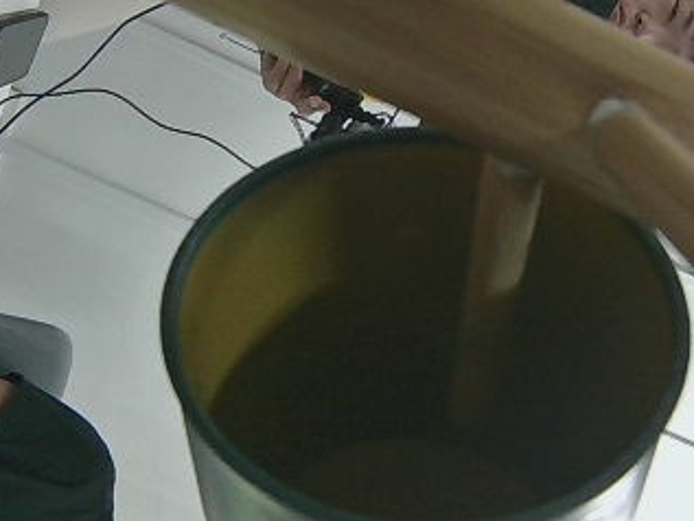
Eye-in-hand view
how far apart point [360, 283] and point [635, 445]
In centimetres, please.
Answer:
6.7 cm
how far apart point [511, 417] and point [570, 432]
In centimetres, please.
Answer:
1.6 cm
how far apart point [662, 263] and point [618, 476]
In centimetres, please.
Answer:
3.3 cm
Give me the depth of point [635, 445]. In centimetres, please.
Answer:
13.2 cm
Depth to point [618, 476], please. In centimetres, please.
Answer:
12.8 cm
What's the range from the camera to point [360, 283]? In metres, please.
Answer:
0.186 m
